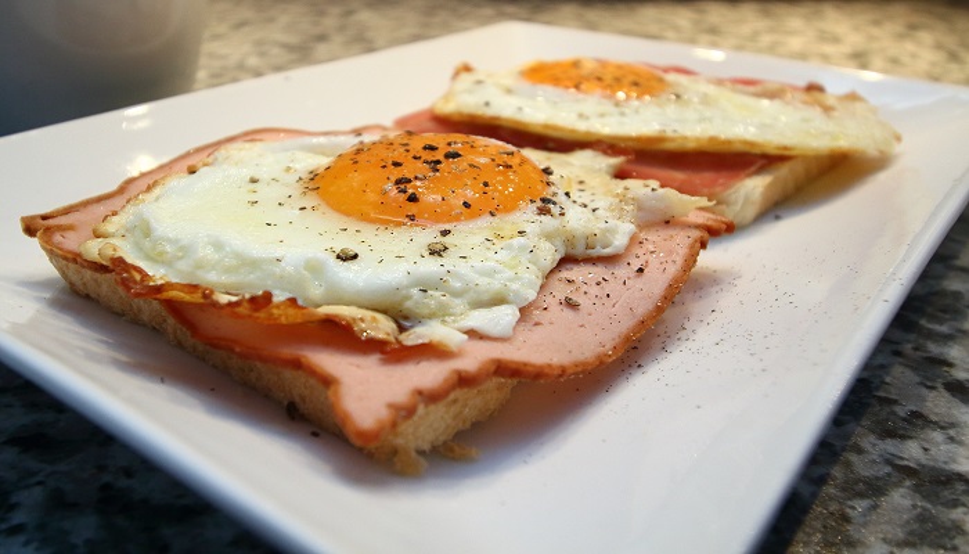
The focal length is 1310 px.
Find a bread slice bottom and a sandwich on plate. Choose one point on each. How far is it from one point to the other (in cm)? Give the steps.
Bread slice bottom: pixel (298, 381), depth: about 21.0 cm
Sandwich on plate: pixel (386, 270), depth: about 22.3 cm
Gap in the image plane: about 2.2 cm
Depth gap = 22.3 - 21.0 = 1.3 cm
Distance = sqrt(gap in the image plane^2 + depth gap^2) = sqrt(2.2^2 + 1.3^2) = 2.6 cm
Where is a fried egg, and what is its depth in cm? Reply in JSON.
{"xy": [386, 227], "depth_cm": 24.0}
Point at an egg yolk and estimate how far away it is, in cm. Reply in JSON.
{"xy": [428, 180], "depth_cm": 25.0}
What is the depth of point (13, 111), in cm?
32.0
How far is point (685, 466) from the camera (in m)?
0.20
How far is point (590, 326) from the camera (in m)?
0.23
